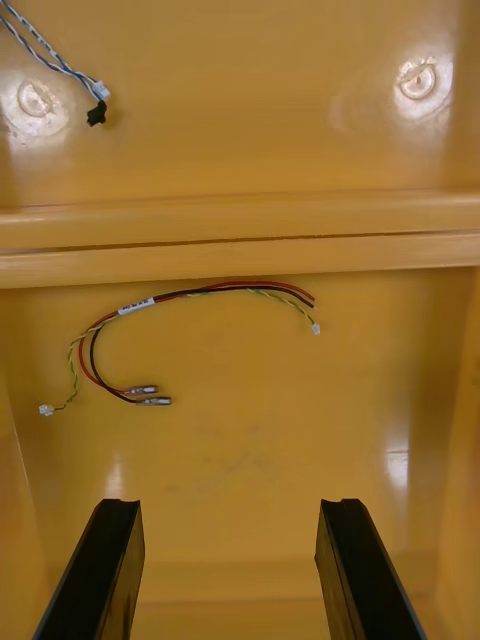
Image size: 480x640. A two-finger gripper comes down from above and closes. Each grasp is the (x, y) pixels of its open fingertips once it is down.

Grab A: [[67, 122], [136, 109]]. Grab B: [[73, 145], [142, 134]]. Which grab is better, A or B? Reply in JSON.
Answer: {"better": "A", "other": "slips"}

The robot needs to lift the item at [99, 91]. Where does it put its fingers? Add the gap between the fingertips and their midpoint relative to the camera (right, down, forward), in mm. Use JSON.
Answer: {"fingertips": [[75, 122], [128, 107]], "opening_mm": 30, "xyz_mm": [-70, -111, 212]}

